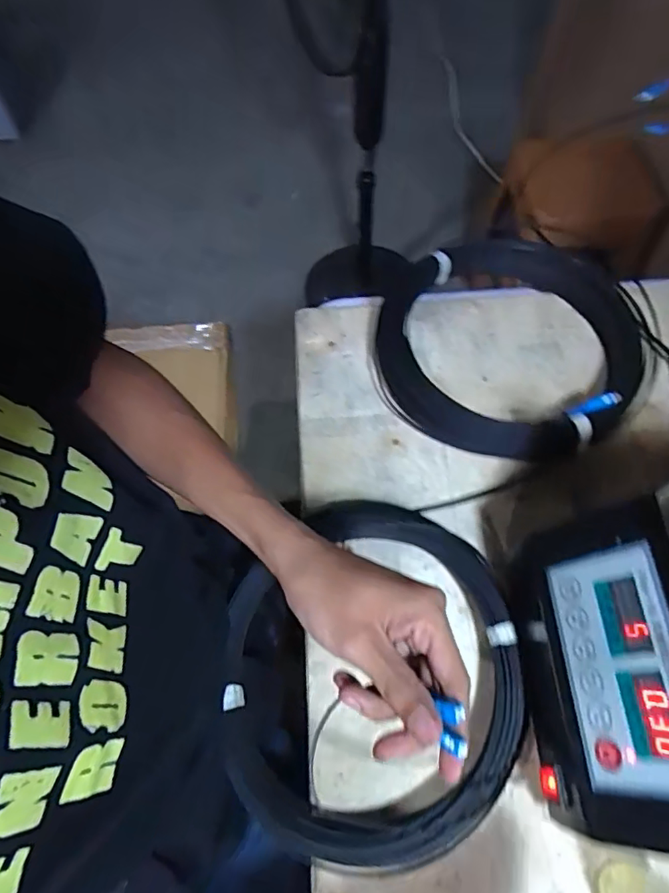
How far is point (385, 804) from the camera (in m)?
0.46
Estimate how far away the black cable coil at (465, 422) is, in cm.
64.0
